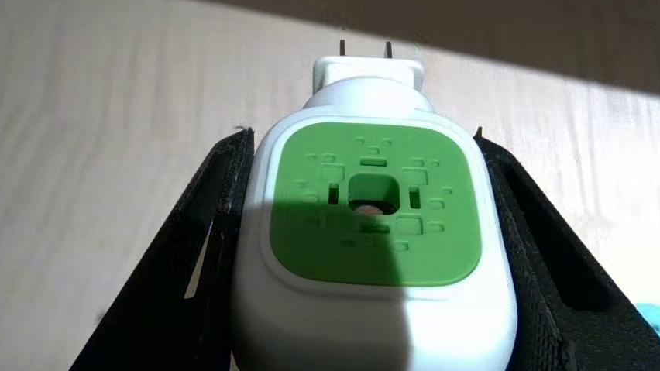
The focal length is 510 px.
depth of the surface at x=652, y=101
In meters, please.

0.311 m

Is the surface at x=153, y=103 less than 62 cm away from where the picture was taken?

Yes

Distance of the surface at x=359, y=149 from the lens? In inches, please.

3.5 in

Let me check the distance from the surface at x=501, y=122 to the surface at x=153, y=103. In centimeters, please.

19.1 cm

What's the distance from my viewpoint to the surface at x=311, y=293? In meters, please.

0.076 m

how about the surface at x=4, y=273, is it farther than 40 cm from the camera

No

